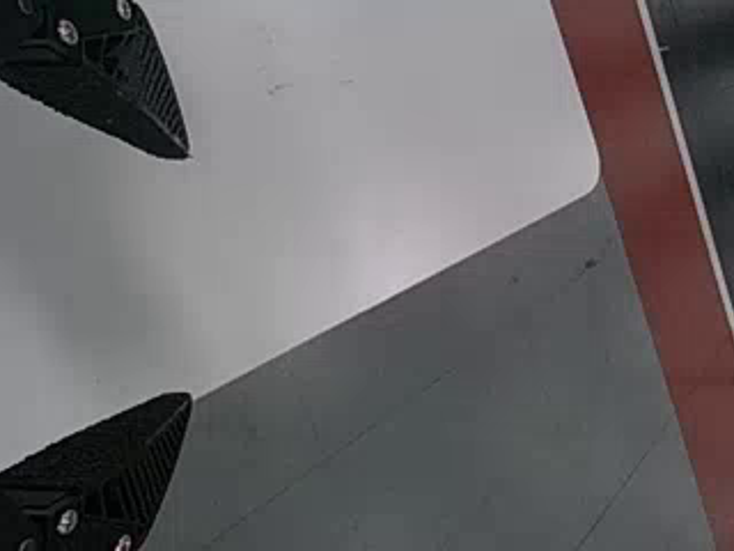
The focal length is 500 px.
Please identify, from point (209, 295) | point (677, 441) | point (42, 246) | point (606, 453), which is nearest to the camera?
point (42, 246)

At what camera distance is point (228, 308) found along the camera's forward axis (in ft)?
0.84

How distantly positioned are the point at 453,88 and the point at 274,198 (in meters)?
0.18

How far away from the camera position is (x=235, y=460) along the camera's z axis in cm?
103.5

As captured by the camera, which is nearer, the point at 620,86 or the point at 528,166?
the point at 528,166

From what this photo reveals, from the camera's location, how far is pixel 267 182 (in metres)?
0.28

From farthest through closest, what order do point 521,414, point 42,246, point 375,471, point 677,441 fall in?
point 677,441
point 521,414
point 375,471
point 42,246

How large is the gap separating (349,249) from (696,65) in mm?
3443

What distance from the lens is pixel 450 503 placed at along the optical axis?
1355 millimetres

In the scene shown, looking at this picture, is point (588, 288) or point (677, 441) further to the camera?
point (677, 441)

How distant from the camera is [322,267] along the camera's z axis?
0.952ft

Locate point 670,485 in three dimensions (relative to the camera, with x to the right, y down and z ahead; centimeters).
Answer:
(129.8, 89.7, 206.9)

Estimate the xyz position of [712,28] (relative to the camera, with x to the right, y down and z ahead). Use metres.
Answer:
(2.215, -1.584, 3.086)

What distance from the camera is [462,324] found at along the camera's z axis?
1463 millimetres

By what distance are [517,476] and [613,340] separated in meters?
0.76

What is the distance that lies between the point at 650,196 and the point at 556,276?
3.006 ft

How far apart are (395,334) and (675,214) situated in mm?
1904

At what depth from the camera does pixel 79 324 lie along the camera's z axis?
0.718 ft

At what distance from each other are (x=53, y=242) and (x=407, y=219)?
0.20 metres

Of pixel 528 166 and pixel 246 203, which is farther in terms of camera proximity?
pixel 528 166

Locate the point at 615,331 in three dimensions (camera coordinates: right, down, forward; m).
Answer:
(0.998, 0.225, 1.957)

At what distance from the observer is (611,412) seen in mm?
1873

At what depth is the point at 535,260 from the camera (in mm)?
1707
